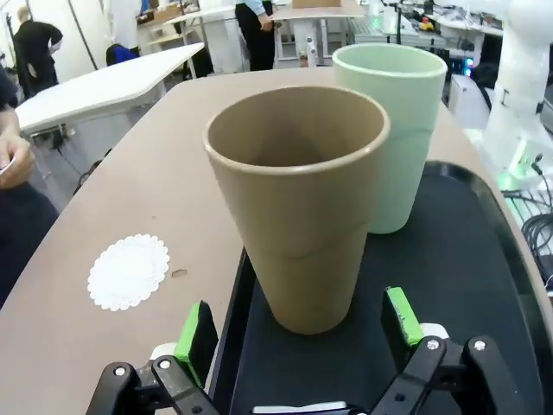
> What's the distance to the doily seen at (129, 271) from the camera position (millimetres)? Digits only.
294
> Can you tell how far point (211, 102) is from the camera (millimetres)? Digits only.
587
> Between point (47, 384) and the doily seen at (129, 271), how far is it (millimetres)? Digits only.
147
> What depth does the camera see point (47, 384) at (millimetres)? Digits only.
201
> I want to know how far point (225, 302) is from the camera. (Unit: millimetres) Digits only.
258
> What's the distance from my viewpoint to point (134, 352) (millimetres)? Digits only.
227
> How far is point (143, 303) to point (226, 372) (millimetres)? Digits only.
112
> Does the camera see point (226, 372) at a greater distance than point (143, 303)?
no
